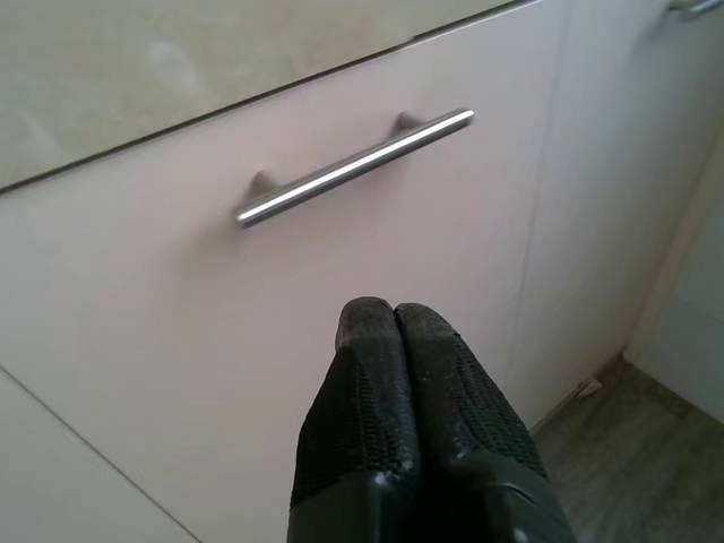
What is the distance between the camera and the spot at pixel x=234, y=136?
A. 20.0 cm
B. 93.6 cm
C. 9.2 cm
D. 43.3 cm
A
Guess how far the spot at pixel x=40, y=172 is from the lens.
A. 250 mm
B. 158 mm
B
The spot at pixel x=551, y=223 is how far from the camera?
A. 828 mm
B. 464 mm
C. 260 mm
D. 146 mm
B
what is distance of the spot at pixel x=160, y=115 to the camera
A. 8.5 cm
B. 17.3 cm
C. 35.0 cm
B
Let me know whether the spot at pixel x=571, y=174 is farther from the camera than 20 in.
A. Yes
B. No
B
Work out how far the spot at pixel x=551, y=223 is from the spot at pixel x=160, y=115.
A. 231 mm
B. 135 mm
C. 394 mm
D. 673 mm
C
